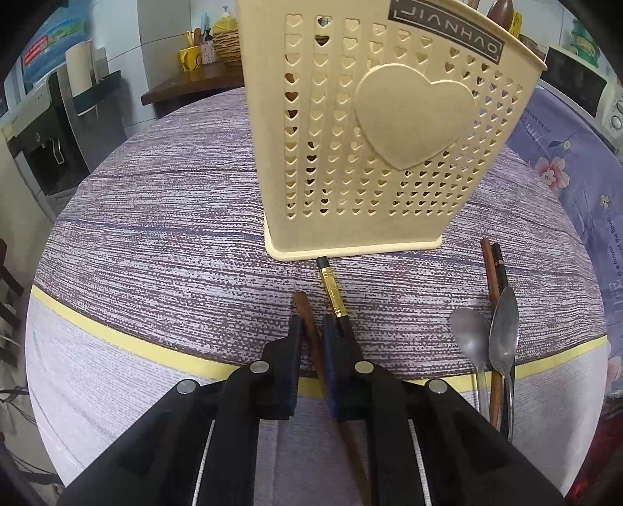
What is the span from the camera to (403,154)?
0.093 m

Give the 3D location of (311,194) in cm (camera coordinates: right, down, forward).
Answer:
(0.0, -3.2, 11.2)

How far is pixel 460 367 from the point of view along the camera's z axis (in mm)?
117

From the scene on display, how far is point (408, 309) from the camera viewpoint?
0.453ft

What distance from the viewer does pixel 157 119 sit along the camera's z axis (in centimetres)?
59.3

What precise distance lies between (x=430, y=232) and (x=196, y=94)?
73.8 centimetres

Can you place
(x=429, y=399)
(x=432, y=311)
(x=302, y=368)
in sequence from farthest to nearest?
1. (x=432, y=311)
2. (x=302, y=368)
3. (x=429, y=399)

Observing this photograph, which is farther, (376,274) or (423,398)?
(376,274)

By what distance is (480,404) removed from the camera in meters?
0.099

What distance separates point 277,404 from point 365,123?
10.4 centimetres

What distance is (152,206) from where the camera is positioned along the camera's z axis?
17.5 cm

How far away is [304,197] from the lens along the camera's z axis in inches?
4.45

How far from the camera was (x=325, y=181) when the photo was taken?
10.6cm

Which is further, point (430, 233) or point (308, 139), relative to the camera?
point (430, 233)

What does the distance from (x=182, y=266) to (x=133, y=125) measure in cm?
87.6

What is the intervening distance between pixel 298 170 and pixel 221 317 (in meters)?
0.091

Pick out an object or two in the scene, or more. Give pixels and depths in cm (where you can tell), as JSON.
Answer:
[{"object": "brown chopstick", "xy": [307, 323]}, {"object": "black-and-gold chopstick", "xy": [333, 292], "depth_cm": 13.6}, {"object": "cream utensil holder", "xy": [362, 155], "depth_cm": 9.4}]

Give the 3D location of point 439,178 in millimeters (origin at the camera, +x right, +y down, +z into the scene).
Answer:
(68, -44, 110)
